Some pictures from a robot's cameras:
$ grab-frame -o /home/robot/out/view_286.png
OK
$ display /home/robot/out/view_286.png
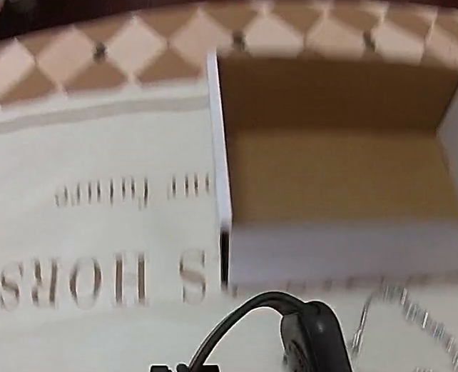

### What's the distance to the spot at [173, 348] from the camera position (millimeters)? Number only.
227

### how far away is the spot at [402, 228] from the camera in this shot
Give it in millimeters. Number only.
197

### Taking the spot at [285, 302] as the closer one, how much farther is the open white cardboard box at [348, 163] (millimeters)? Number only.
178

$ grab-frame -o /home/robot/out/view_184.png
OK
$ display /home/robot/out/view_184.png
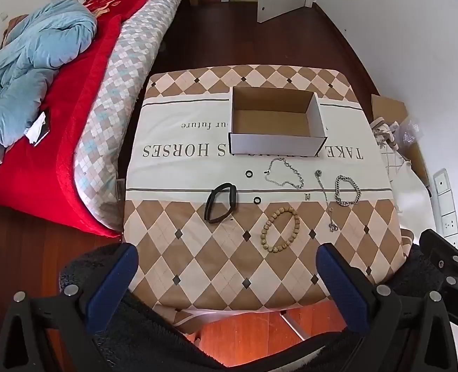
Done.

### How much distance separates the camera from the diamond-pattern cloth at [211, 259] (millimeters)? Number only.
357

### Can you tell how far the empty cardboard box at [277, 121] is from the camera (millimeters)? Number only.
453

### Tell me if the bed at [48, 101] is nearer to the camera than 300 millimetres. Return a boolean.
False

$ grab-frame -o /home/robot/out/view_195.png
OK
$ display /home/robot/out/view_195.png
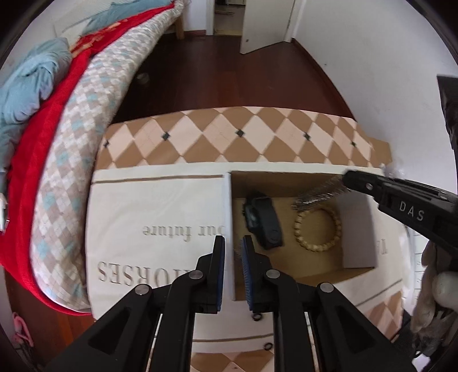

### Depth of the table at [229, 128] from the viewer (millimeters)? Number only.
273

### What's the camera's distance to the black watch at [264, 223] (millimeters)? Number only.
173

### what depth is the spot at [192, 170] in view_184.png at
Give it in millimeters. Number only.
418

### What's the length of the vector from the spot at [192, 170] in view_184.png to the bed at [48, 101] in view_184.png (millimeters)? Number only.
558

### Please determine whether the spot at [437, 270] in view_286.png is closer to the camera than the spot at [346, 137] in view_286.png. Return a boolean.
True

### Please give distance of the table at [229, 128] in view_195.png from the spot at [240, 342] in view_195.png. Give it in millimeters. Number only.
318

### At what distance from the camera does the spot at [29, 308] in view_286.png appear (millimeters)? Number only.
237

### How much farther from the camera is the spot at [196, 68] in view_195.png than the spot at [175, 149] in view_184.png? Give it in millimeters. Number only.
582

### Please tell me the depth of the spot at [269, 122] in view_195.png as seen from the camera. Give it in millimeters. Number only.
285

